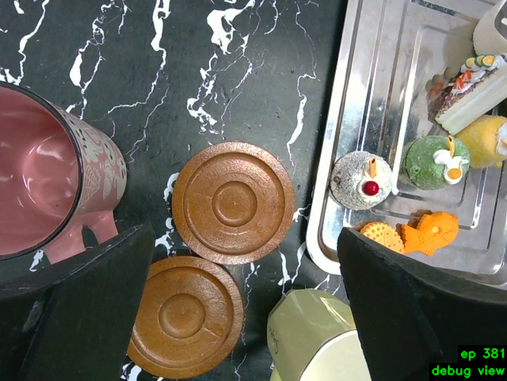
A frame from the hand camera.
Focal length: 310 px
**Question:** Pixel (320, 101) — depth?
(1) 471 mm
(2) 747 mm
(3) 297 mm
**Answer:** 3

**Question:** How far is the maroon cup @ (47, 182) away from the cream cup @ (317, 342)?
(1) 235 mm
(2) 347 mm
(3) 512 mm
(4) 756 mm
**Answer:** 1

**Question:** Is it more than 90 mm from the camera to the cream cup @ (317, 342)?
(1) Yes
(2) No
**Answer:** 1

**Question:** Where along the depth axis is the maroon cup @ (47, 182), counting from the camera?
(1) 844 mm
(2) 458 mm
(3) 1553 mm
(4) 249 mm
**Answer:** 4

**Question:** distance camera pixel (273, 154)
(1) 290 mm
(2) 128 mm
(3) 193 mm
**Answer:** 1

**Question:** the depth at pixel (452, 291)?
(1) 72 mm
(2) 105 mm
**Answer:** 1

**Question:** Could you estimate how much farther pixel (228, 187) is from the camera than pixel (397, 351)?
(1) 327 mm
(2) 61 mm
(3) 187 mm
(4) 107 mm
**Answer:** 3

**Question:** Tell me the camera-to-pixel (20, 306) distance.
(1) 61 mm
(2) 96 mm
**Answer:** 1

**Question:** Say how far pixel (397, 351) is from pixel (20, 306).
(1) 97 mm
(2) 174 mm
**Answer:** 1

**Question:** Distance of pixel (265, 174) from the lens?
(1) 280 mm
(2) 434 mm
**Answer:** 1

